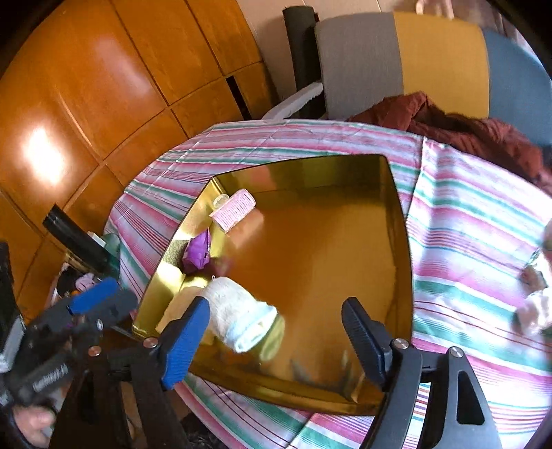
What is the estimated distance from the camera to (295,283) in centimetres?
22.8

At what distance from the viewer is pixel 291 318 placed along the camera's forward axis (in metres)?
0.206

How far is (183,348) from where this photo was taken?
0.080 meters

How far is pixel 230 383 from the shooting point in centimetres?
14.6

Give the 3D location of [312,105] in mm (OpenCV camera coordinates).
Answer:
(182, -659, 859)

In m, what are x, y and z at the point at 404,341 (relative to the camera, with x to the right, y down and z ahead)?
(0.056, 0.043, 0.071)

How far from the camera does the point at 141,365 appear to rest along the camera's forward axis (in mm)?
60

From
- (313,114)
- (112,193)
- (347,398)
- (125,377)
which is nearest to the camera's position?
(125,377)

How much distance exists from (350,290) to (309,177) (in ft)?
0.566

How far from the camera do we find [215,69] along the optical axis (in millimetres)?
807

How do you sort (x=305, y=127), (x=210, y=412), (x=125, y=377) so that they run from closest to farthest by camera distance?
1. (x=125, y=377)
2. (x=210, y=412)
3. (x=305, y=127)

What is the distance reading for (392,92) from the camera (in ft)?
1.956

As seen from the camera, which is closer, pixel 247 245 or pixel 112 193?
pixel 247 245

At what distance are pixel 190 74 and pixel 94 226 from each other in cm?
81.5

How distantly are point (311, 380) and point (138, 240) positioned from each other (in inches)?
17.05

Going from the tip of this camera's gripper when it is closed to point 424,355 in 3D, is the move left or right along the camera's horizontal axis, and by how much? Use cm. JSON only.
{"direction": "right", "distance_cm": 6.3}

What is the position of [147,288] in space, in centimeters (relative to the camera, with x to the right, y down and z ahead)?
(-15.7, 5.7, 22.4)

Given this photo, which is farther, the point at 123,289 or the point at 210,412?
the point at 210,412

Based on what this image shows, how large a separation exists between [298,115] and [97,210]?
0.938 metres

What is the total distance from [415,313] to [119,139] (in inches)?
39.51

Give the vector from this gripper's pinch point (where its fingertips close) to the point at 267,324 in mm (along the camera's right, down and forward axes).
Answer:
(-8, 39, 57)

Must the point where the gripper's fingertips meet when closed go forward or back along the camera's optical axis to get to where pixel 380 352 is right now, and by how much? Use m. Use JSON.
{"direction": "back", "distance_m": 0.060}

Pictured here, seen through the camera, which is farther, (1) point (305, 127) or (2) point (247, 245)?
(1) point (305, 127)

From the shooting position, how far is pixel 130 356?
0.064 meters

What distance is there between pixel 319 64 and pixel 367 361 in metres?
1.078

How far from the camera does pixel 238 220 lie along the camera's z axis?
12.05 inches

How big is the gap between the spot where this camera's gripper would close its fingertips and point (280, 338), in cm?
8.9
